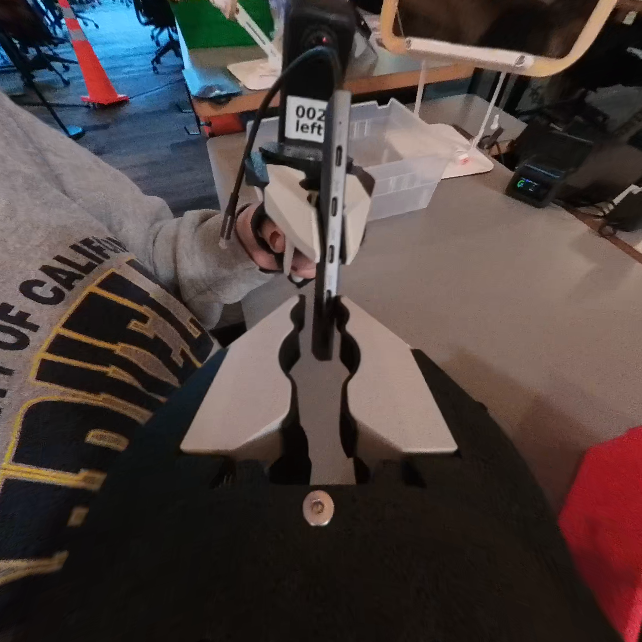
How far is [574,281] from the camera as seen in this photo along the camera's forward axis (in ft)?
1.270

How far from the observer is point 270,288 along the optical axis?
0.393 metres

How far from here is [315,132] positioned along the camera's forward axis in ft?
0.728

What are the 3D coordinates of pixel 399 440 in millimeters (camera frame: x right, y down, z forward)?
(19, 29, 66)

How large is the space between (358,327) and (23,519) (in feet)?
0.617

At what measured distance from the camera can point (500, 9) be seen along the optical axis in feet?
1.354

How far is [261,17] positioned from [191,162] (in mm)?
1429

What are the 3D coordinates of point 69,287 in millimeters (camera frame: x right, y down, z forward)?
(-177, -24, 189)

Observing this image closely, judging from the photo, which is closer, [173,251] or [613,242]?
[173,251]

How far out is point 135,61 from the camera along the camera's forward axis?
3.334 m

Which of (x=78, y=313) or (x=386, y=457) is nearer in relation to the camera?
(x=386, y=457)

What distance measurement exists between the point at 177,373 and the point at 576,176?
0.736 metres

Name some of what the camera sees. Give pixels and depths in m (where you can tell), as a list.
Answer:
- clear plastic bin (399,156)
- grey table (486,312): 0.362 m
- hub (338,139): 0.117 m

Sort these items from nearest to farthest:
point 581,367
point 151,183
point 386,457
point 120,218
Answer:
point 386,457
point 120,218
point 581,367
point 151,183

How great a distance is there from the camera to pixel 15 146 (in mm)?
203

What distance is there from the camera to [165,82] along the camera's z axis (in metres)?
2.940

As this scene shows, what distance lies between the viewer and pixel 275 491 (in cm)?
5.3

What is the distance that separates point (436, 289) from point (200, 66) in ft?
2.848
